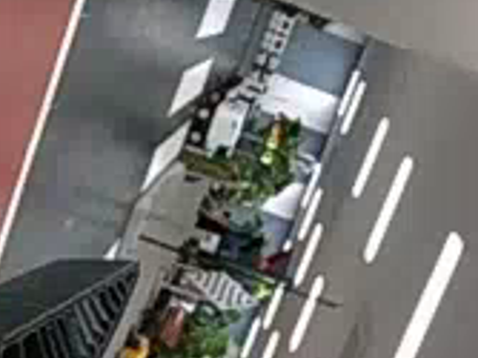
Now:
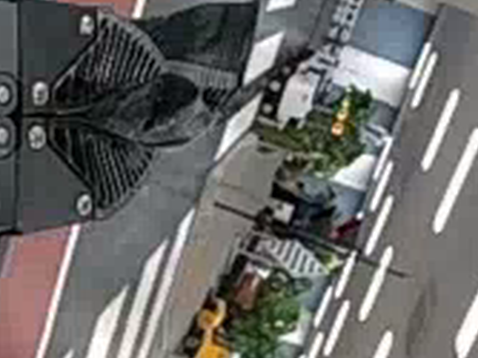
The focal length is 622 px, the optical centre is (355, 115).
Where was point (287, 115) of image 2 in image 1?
[216, 144]
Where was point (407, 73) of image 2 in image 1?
[336, 100]
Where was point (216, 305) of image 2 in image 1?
[138, 342]
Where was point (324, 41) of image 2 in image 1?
[253, 67]
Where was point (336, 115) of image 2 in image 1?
[265, 144]
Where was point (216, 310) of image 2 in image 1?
[138, 348]
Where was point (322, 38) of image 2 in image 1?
[250, 64]
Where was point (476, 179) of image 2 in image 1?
[407, 207]
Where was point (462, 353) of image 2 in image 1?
out of view
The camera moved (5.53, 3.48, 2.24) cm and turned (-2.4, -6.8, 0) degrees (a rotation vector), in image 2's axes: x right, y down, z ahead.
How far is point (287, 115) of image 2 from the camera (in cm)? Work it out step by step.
Match in image 1: (216, 144)
Lens distortion: small
Corrected for the turn = (216, 144) rotated by (2.4, 6.8, 0) degrees = (292, 118)
Parallax in x = 292 - 287 = 5 px, too small to triangulate
Estimated depth ≈ 917.8 cm
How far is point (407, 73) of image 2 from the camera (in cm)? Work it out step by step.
Match in image 1: (336, 100)
Lens distortion: small
Corrected for the turn = (336, 100) rotated by (2.4, 6.8, 0) degrees = (410, 74)
Parallax in x = 410 - 407 = 3 px, too small to triangulate
Estimated depth ≈ 1224.7 cm
